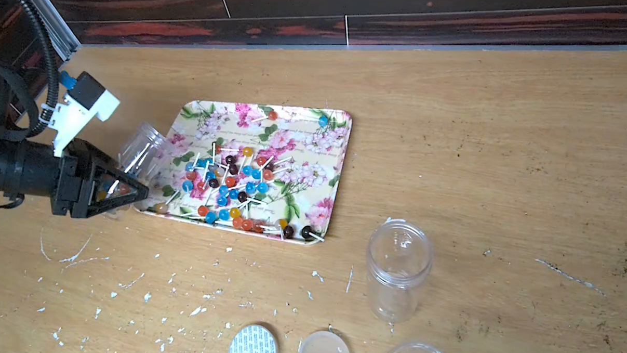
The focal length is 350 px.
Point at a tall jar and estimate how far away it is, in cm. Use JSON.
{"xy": [399, 247], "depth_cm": 29.7}
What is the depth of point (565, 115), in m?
0.451
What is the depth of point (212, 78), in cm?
64.9
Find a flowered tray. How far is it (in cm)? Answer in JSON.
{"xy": [298, 137], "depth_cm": 52.6}
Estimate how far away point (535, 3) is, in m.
0.490
